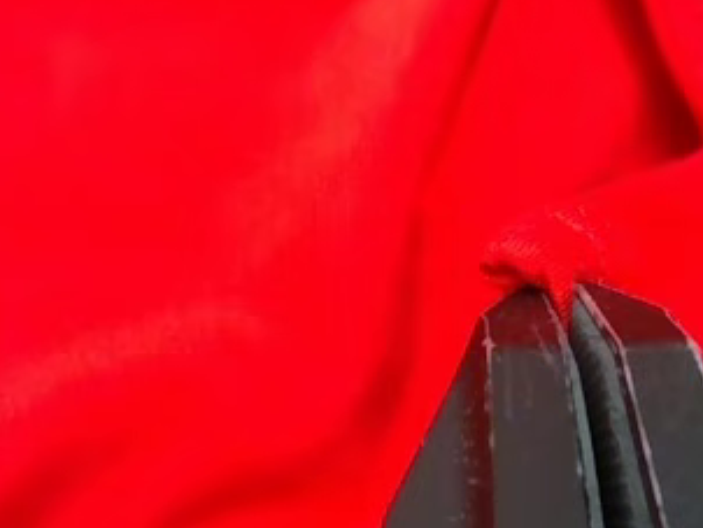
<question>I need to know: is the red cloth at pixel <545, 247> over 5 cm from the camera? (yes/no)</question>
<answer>Yes.</answer>
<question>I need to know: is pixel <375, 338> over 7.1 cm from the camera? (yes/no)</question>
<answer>Yes.</answer>
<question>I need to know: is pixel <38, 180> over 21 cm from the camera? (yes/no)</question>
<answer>No.</answer>
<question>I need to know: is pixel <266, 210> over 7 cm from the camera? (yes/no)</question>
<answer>Yes.</answer>
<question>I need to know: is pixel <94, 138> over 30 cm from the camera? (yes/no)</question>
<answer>No.</answer>
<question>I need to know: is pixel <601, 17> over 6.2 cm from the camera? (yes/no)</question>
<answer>Yes.</answer>
